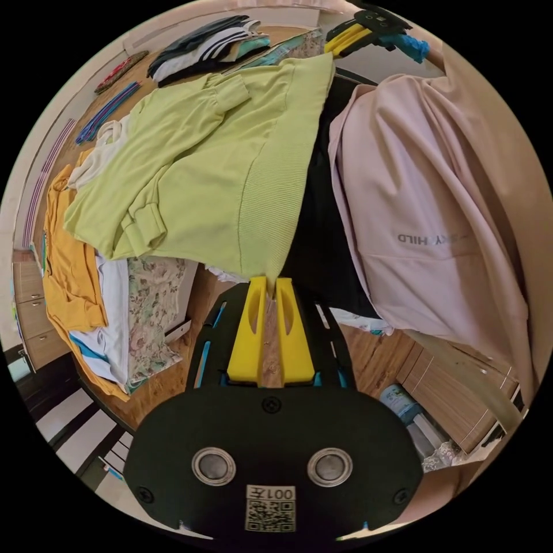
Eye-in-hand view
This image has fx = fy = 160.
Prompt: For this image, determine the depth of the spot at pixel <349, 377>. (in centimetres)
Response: 6 cm

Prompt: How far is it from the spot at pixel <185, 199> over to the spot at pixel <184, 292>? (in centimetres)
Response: 70 cm

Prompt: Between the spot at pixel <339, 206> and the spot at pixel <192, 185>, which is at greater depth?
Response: the spot at pixel <192, 185>

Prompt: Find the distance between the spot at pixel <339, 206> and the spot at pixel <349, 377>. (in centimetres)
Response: 15 cm

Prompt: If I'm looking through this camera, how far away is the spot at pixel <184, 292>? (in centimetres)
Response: 78 cm

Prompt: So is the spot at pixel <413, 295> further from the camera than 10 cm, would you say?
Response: yep

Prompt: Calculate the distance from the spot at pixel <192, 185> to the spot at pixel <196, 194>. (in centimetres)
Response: 2 cm

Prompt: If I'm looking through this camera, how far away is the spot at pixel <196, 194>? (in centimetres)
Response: 20 cm

